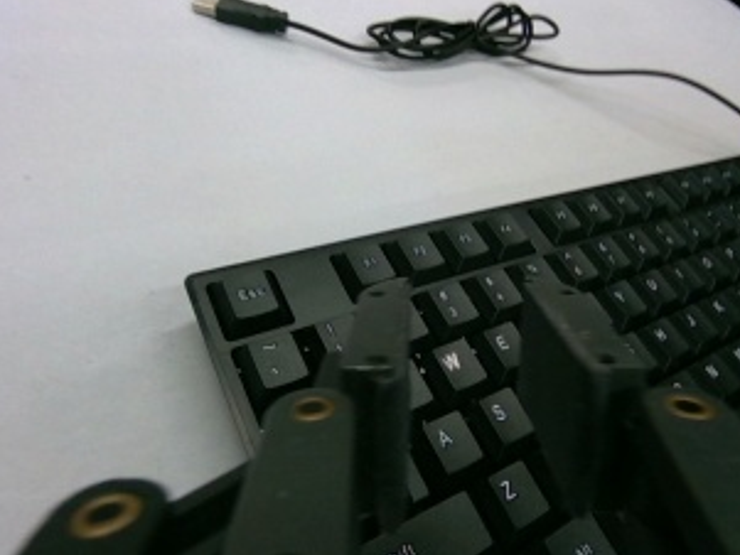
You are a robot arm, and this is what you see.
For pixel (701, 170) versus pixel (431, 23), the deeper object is pixel (431, 23).
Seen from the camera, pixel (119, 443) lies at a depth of 5 inches.
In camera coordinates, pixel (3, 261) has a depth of 6 inches.
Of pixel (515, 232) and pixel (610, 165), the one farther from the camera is pixel (610, 165).
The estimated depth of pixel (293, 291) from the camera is 6 inches.
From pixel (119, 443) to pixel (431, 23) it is 10 inches.
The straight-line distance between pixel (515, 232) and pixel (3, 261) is 6 inches.
